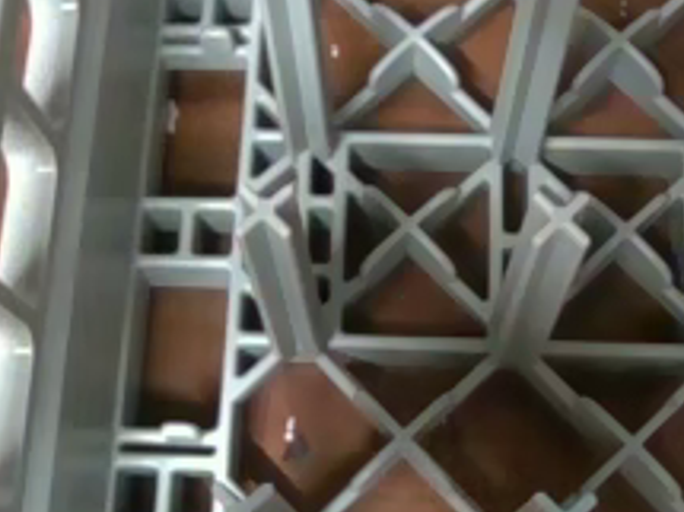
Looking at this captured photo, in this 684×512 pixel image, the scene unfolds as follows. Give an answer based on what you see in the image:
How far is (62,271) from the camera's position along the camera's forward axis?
0.220 meters

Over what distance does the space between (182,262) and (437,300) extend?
0.065m

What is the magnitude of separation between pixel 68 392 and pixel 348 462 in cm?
7.5

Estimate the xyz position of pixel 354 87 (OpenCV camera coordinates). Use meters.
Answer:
(0.004, -0.045, 0.287)

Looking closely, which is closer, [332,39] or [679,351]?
[679,351]

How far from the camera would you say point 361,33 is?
0.292 meters

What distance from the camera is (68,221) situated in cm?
22.4

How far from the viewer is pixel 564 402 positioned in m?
0.250

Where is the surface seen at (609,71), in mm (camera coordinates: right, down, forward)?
(71, -48, 277)

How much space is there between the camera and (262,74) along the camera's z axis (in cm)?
28.3

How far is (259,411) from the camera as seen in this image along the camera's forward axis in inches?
10.43

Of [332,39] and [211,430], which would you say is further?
[332,39]

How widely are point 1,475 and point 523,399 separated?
0.129 m

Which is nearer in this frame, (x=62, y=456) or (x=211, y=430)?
(x=62, y=456)

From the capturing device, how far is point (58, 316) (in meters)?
0.218

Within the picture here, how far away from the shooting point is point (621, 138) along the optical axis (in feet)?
0.914

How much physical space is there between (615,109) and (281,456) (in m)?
0.129

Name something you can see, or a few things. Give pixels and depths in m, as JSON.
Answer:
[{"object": "big grey plastic rack", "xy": [634, 268], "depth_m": 0.258}]
